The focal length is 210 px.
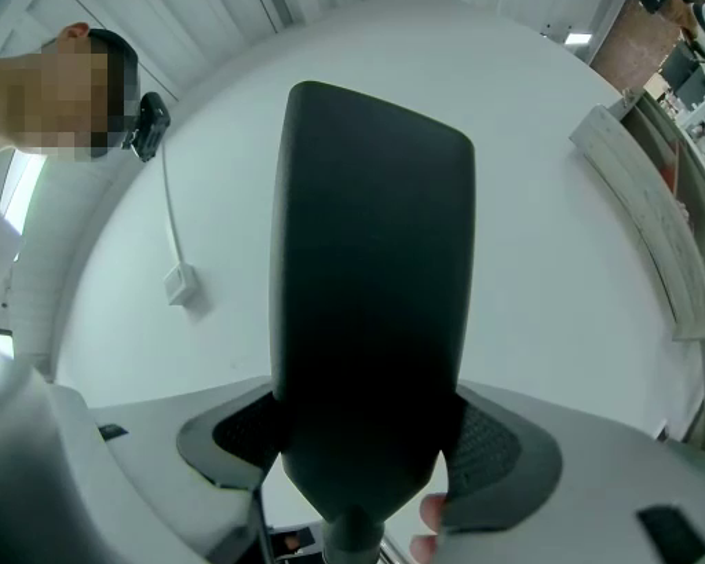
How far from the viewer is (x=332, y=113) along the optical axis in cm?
6.2

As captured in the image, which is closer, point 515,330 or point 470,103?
point 515,330

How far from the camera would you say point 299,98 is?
0.059 m

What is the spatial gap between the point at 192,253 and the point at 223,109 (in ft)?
2.046

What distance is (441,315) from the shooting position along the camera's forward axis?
7.6 cm

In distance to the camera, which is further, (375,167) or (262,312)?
(262,312)

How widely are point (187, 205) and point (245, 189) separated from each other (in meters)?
0.240

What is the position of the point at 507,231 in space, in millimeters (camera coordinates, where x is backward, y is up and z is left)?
(-364, 104, -325)

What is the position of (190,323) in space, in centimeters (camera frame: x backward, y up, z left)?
(-48.6, -11.7, 43.8)

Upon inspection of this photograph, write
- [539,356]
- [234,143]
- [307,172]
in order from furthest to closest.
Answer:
[234,143], [539,356], [307,172]

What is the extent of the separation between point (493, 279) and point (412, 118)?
1.290 feet

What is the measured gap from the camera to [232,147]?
551mm

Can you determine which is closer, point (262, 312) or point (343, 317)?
point (343, 317)

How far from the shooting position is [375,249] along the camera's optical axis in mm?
70

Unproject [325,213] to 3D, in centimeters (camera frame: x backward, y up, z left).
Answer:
(-6.6, 2.2, 0.9)

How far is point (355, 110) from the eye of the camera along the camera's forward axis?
2.47 inches

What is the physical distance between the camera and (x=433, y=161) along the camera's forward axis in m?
0.068

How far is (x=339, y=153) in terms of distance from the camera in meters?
0.064

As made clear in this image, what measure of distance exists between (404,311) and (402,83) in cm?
75.3

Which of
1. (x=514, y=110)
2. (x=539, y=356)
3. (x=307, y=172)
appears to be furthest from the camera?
(x=514, y=110)

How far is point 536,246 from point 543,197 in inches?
5.32

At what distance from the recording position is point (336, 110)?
62 mm

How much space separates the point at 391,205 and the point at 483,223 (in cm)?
41.5
